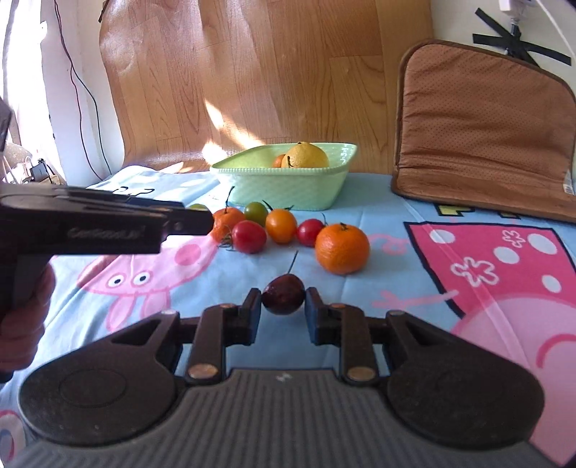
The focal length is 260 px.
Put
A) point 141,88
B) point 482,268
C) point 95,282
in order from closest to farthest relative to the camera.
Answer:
point 482,268
point 95,282
point 141,88

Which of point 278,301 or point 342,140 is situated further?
point 342,140

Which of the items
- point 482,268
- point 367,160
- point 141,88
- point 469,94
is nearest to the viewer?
point 482,268

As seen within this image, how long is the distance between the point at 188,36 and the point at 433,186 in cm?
54.1

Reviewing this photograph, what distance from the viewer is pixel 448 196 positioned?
283mm

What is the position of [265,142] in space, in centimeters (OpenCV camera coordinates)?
(-3.2, -17.7, 51.5)

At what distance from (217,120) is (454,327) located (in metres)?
0.542

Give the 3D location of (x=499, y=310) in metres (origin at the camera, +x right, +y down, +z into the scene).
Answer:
(0.155, 0.056, 0.137)

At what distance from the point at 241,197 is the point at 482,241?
281 mm

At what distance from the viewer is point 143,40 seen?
45.3 centimetres

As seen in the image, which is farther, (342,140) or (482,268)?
(342,140)

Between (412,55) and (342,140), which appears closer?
(412,55)

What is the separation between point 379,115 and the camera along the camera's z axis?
1.348 ft

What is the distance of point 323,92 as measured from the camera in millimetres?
421

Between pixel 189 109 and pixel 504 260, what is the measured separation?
24.27 inches

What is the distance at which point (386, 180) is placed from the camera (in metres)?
0.388

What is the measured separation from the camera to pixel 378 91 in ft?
1.271

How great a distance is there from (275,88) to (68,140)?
66.3cm

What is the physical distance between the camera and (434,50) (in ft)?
0.977

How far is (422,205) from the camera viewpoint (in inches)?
11.52

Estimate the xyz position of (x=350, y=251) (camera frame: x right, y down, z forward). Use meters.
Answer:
(0.050, 0.015, 0.189)

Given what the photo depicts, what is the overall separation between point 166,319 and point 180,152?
1.961ft

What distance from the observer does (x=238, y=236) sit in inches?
9.22
